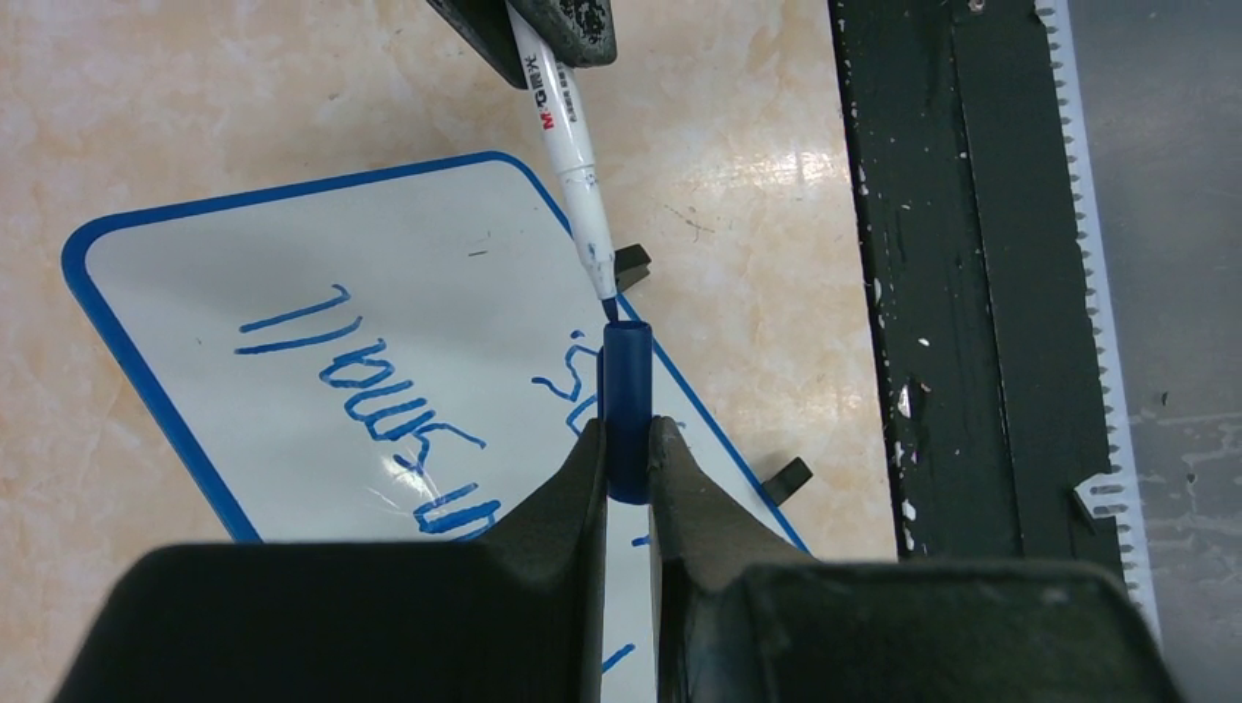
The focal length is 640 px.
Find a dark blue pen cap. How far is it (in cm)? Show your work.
Position in the image: (623, 381)
Edges: (625, 321), (625, 501)
Apparent span = 501 - 321 = 180 px
Real span: about 4.0 cm
Depth = focal length * real span / apparent span = 640 * 4.0 / 180 = 14.2 cm
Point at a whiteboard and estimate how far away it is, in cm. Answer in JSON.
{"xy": [347, 321], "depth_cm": 24.4}
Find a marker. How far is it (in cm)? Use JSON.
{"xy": [549, 76], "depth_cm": 13.1}
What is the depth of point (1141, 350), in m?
0.35
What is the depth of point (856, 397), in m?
0.36
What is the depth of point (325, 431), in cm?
21.8
